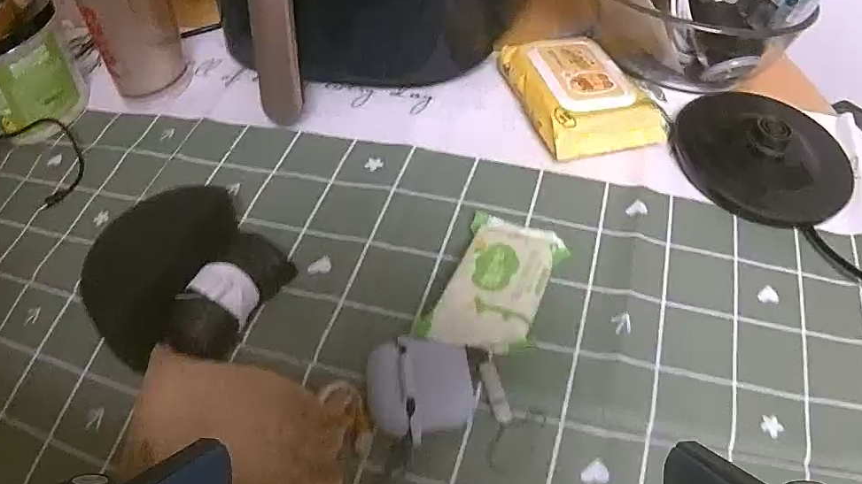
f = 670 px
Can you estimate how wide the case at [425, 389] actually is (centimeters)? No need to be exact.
6 cm
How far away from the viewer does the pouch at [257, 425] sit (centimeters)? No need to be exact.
33 cm
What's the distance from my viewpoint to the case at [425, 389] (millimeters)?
342 mm
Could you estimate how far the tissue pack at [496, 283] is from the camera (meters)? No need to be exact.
0.38 m
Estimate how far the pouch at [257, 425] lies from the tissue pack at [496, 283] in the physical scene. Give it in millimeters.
153 mm
